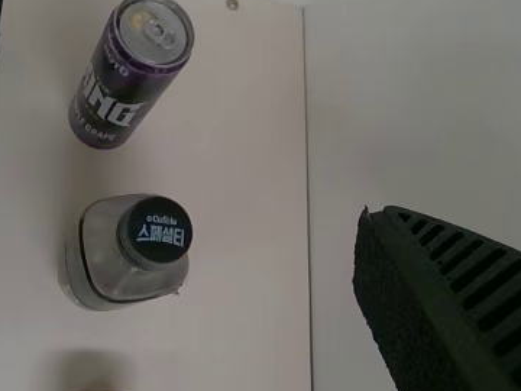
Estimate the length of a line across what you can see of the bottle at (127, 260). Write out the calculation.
True span ≈ 6.6 cm
Endpoints: (127, 196), (127, 304)
Span in pixels = 304 - 196 = 108 px
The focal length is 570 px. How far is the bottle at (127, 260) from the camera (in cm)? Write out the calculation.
Depth = focal length · true span / span in pixels = 570 · 6.6 / 108 = 34.8 cm
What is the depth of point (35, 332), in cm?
42.9
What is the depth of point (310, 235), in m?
0.544
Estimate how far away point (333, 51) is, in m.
0.554
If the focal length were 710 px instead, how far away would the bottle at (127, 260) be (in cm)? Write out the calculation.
Depth = focal length · true span / span in pixels = 710 · 6.6 / 108 = 43.4 cm
